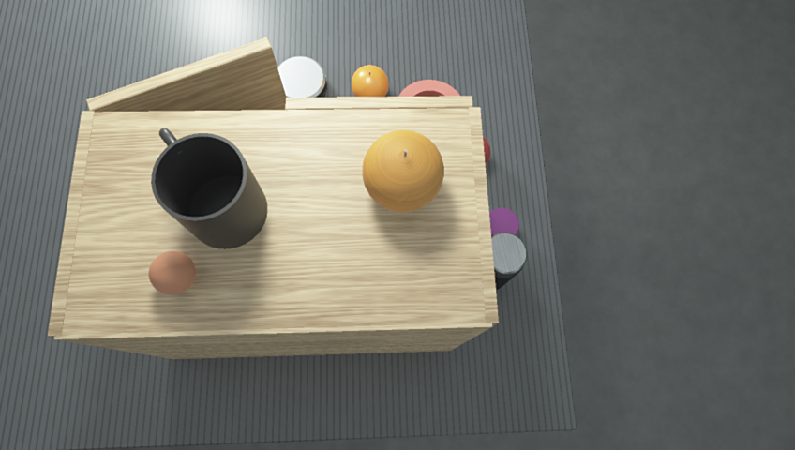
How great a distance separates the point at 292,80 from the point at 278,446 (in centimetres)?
111.7

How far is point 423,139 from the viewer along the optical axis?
497 millimetres

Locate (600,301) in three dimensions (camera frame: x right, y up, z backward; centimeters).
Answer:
(64.2, -24.2, -172.5)

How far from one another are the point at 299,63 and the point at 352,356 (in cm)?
47.9

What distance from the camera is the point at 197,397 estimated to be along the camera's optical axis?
77.2 cm

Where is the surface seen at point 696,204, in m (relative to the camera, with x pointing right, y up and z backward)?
(1.004, 0.068, -1.834)

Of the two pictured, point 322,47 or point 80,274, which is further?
point 322,47

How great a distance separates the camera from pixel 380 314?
0.512 m

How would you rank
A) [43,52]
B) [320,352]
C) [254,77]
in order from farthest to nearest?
[43,52] > [320,352] > [254,77]

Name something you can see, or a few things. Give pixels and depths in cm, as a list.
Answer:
- mug (208, 187): 53.8 cm

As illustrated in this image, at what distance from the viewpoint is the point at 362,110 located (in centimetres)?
57.4

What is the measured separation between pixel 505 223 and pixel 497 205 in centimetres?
5.6

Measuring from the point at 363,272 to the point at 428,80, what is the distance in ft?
1.602

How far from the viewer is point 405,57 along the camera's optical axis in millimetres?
948

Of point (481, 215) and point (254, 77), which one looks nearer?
point (481, 215)

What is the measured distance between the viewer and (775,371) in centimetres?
168.1

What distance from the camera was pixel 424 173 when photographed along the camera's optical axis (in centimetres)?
48.4

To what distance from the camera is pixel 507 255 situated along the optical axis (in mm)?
723
